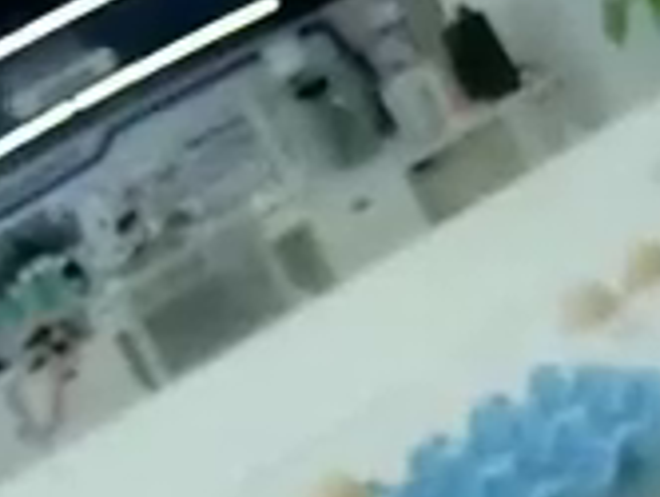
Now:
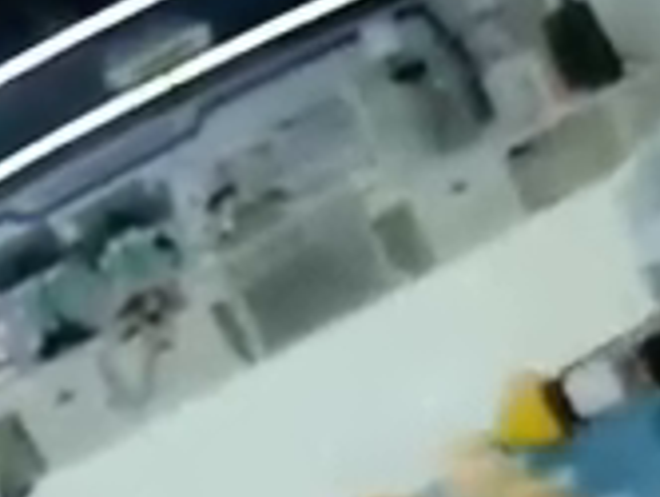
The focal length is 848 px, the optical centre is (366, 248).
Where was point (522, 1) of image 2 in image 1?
[422, 15]
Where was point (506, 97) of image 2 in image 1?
[408, 111]
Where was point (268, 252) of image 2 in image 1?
[169, 279]
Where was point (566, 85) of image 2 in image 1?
[466, 97]
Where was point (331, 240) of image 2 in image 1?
[229, 266]
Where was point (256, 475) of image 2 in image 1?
out of view
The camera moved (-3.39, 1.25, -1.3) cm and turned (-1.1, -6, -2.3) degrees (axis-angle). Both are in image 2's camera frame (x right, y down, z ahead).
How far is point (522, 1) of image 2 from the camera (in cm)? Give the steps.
In image 1: (422, 15)
Lens distortion: too large to triangulate
Estimated depth ≈ 544.4 cm
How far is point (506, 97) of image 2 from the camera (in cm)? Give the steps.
In image 1: (408, 111)
Lens distortion: small
Without the rotation = (408, 111) rotated by (1.1, 6, 2.3) degrees = (504, 96)
Parallax in x = 504 − 506 = -2 px, too small to triangulate
Estimated depth ≈ 400.2 cm
